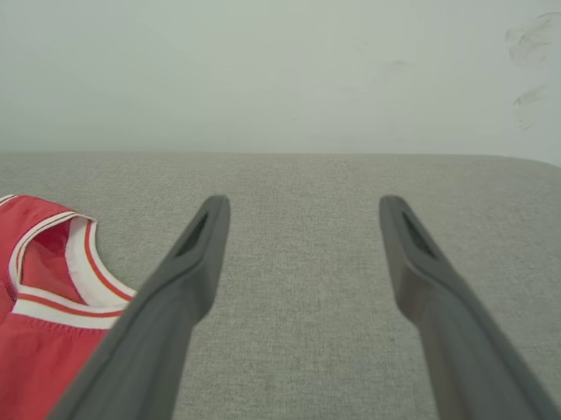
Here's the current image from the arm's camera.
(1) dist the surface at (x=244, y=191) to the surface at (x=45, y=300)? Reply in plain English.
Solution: A straight line from the surface at (x=244, y=191) to the surface at (x=45, y=300) would be 19.2 cm long.
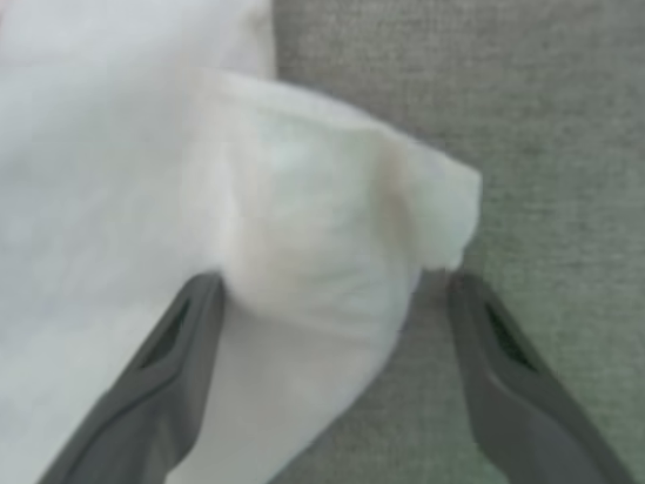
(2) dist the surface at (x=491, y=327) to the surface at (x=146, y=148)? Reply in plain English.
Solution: A straight line from the surface at (x=491, y=327) to the surface at (x=146, y=148) would be 6.4 cm long.
